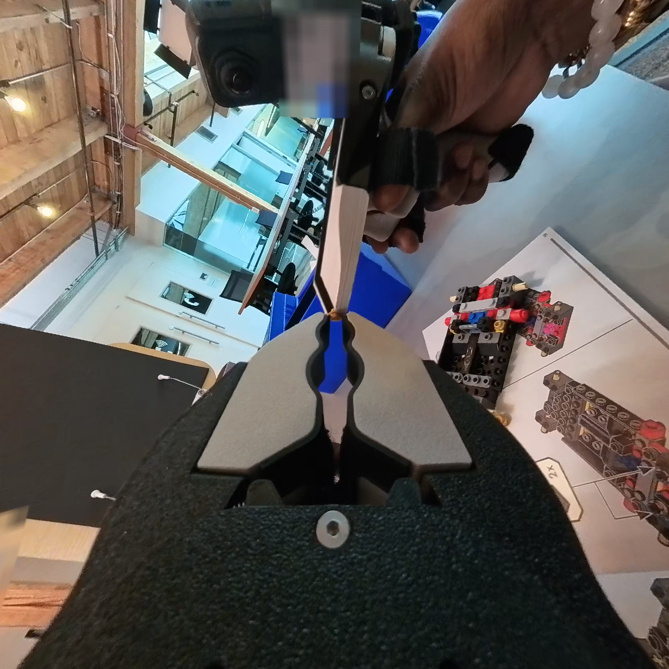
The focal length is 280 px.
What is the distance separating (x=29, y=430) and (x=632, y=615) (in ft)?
2.31

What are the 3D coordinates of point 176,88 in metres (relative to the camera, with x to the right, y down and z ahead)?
(-2.706, -4.206, 4.796)

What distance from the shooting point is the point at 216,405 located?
8.0cm

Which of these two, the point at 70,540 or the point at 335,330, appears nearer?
the point at 335,330

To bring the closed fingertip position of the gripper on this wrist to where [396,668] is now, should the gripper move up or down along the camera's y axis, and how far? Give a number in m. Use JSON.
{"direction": "down", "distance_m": 0.052}

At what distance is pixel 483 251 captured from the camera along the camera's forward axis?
0.26 meters

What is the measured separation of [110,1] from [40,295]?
137.80 inches

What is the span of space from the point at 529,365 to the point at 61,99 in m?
5.26

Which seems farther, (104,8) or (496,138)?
(104,8)

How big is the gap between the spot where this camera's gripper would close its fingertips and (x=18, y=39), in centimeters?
458.6

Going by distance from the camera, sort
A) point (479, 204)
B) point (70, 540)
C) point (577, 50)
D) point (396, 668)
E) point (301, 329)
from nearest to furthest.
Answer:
point (396, 668)
point (301, 329)
point (577, 50)
point (479, 204)
point (70, 540)

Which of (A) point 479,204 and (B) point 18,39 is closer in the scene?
(A) point 479,204

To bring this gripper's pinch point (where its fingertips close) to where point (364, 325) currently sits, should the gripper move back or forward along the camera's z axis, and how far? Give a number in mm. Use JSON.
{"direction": "back", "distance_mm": 30}

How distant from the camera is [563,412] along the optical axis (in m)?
0.15

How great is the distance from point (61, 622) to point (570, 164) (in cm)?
32.4

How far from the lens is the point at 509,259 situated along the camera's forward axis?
225mm

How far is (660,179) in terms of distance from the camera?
6.12 inches

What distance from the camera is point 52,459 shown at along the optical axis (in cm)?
44.3

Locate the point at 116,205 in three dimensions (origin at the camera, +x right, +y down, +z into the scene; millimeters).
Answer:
(-3560, -2100, 4578)

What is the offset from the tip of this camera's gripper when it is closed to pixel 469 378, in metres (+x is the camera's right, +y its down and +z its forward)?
(0.096, 0.040, 0.054)

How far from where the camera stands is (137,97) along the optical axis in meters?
3.58

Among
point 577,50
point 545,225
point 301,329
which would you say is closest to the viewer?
point 301,329

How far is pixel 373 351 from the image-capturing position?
10.0 cm

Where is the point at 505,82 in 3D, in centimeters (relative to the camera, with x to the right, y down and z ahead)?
(8.4, -12.3, 13.7)

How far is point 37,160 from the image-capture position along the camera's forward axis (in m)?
2.99

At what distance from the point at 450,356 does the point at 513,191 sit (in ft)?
0.53

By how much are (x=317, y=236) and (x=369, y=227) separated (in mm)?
4167
